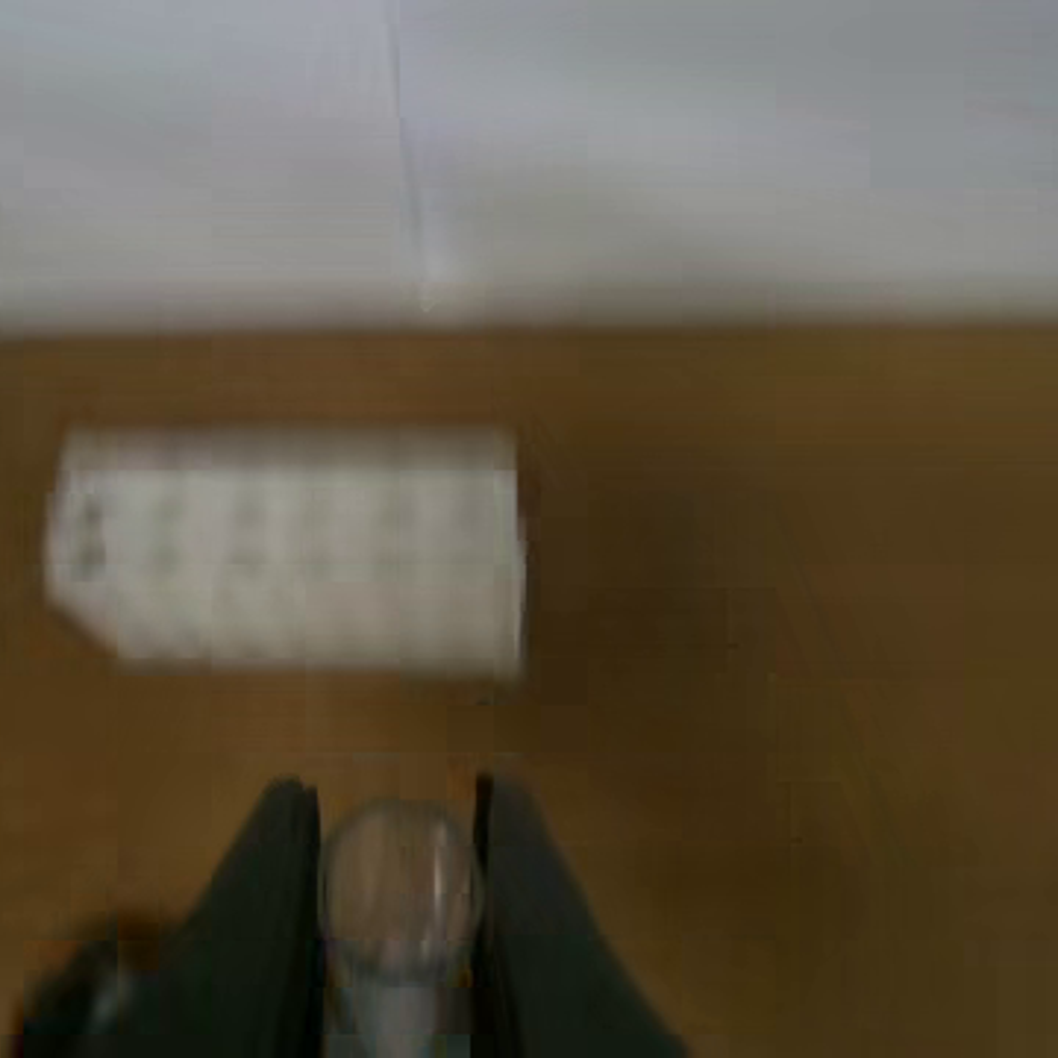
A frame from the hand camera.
From where the picture was taken, the white perforated plastic rack is about 35.1cm away.
